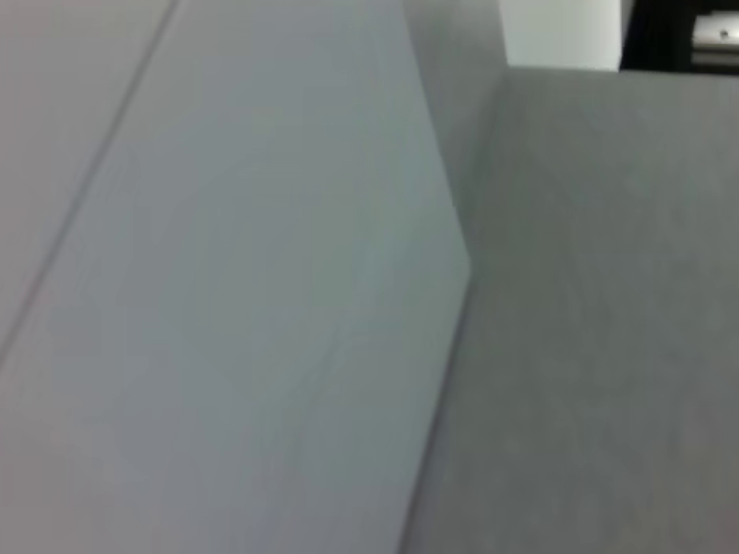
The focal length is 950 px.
Query: What's the range from the camera to the surface at (731, 298)? In centimetres, please.
Result: 109.7 cm
Query: What's the range from the camera to the surface at (686, 500)? In centimetres, please.
Result: 97.9 cm
Query: What's the range from the camera to the surface at (235, 294)? In centimetres, please.
Result: 61.2 cm
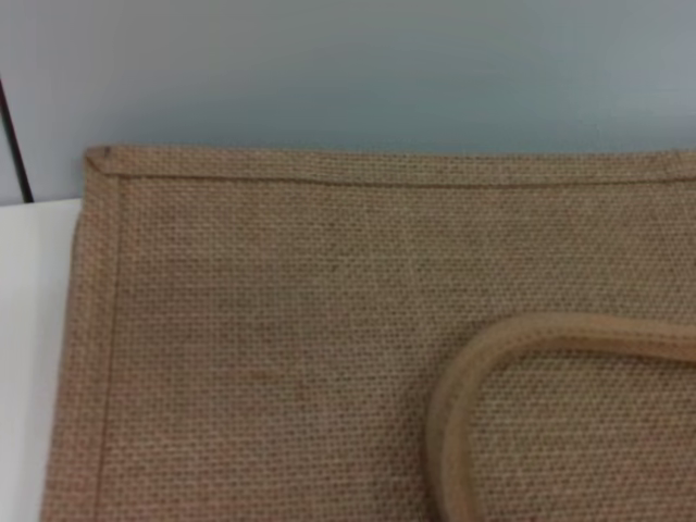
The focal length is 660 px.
Query: What's the range from the camera to the surface at (476, 135)? In centimetres, please.
Result: 27.1 cm
Query: What's the range from the camera to the surface at (333, 36)? In centimetres, please.
Result: 22.3 cm
Query: What's the range from the camera to the surface at (526, 175)? In centimetres, please.
Result: 25.5 cm
